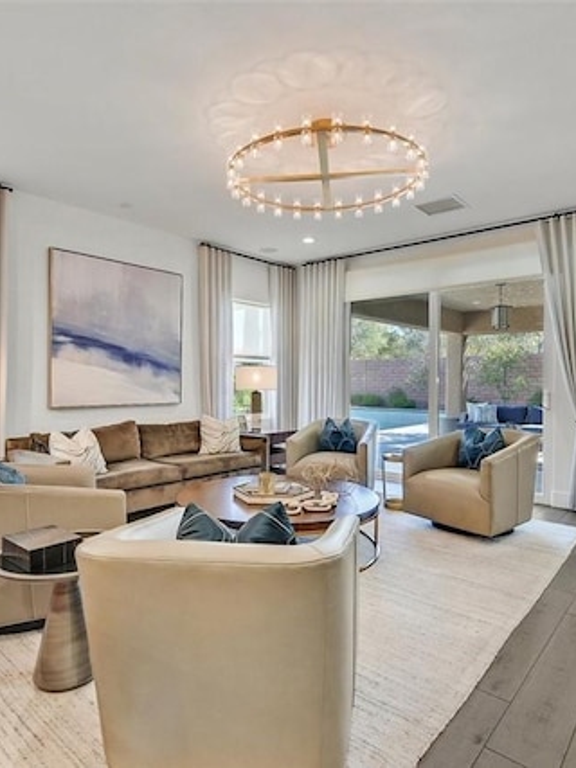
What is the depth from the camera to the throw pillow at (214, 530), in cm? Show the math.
Edges: (178, 524), (292, 524)
Physical size across the line of sight ≈ 34.7 cm
Size in pixels = 292 - 178 = 114 px
Focal length ≈ 510 px
Distance from the camera = focal length · physical size / size in pixels = 510 · 34.7 / 114 = 155.2 cm
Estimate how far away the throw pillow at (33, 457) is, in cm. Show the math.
Edges: (7, 458), (59, 460)
Physical size across the line of sight ≈ 35.6 cm
Size in pixels = √((59 - 7)² + (460 - 458)²) = 52 px
Distance from the camera = focal length · physical size / size in pixels = 510 · 35.6 / 52 = 349.2 cm
